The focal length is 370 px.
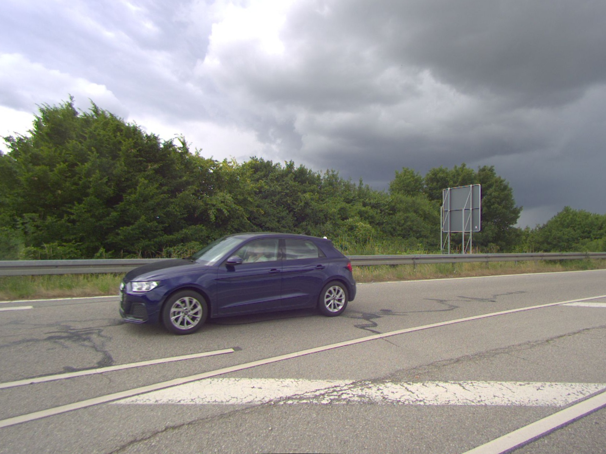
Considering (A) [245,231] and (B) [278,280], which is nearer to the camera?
(B) [278,280]

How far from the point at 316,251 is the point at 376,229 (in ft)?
61.1

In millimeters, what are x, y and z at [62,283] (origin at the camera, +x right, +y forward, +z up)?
(-5223, 8066, -1181)

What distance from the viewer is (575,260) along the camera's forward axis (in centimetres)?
1801

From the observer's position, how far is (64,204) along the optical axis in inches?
540

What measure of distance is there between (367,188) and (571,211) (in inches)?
864

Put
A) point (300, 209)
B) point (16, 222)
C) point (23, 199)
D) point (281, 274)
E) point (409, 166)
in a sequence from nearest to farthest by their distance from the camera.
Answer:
point (281, 274) → point (16, 222) → point (23, 199) → point (300, 209) → point (409, 166)

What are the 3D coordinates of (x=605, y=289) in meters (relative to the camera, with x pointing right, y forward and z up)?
(8.30, 10.29, -1.64)

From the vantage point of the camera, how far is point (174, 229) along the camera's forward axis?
16.3 m

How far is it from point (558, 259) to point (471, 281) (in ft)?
32.0

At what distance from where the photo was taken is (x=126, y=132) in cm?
1541

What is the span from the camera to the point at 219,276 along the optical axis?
18.9ft

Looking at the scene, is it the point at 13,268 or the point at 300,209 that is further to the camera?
the point at 300,209

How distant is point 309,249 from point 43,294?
556cm

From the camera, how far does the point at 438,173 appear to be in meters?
34.5

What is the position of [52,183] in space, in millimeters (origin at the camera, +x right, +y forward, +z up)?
(-8980, 13308, 1489)

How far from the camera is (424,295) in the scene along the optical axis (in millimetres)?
8418

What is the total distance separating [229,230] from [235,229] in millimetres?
2430

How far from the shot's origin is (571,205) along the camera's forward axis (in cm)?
3727

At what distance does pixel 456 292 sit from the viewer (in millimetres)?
9162

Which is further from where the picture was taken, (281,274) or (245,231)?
(245,231)

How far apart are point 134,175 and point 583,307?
14.4 m

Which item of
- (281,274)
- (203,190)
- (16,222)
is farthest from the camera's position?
(203,190)
